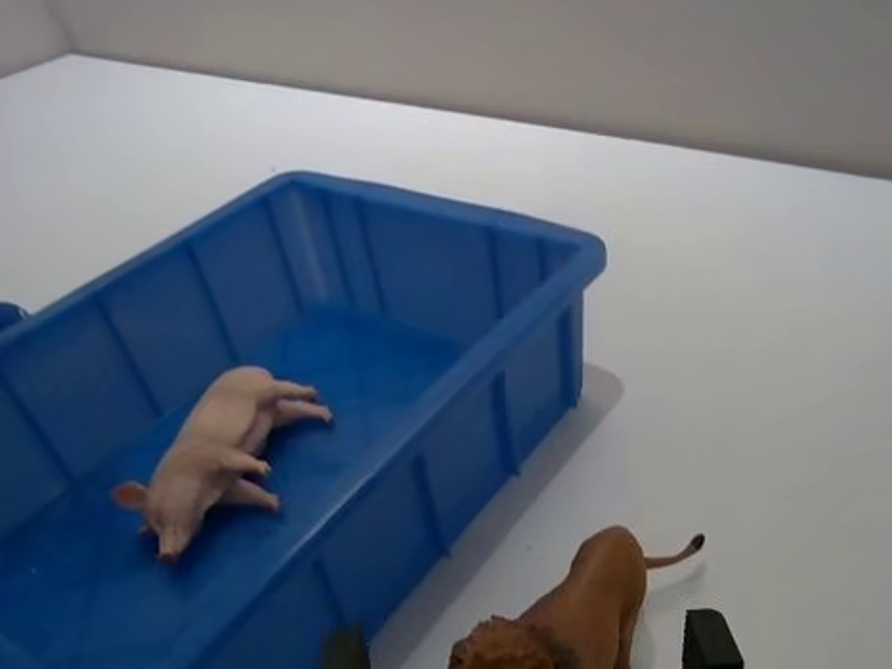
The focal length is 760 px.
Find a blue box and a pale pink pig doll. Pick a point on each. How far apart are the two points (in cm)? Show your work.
Blue box: at (428, 314), depth ≈ 36.4 cm
Pale pink pig doll: at (222, 438), depth ≈ 29.0 cm
Difference across the image ≈ 9.5 cm
Depth difference = 36.4 − 29.0 = 7.4 cm
Straight-line distance = √(difference across the image² + depth difference²) = √(9.5² + 7.4²) = 12.0 cm
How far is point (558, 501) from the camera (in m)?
0.291
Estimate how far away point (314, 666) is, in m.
0.227
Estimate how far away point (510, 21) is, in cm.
53.3
